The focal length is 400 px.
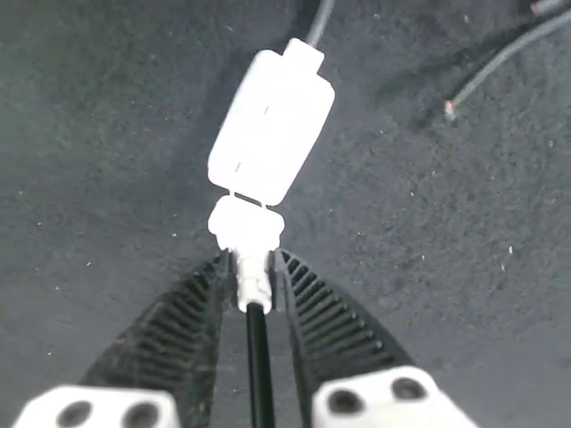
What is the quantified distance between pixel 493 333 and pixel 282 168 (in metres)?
0.172

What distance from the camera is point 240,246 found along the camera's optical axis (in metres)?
0.136

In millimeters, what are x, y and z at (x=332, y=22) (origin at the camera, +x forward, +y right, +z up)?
(142, 18, 65)

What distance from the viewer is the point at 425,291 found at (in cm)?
21.0

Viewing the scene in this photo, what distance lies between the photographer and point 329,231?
7.27 inches

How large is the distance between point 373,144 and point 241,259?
74mm

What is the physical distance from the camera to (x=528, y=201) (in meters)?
0.187

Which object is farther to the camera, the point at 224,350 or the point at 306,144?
the point at 224,350

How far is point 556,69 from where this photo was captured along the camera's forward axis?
15.7 cm

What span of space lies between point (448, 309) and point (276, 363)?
0.323ft

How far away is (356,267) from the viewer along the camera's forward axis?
19.7 centimetres

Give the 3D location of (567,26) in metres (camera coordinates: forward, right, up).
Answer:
(0.149, 0.106, 0.068)

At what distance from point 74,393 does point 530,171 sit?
0.616 ft

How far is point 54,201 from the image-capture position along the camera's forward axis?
163mm

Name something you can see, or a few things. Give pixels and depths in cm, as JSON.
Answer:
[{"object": "white two-prong plug", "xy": [247, 227], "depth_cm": 13.9}, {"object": "white socket", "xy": [269, 124], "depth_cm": 14.3}]

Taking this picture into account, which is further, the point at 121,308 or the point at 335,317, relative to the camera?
the point at 121,308

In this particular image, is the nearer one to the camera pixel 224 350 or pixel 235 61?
pixel 235 61

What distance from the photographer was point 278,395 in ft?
0.791
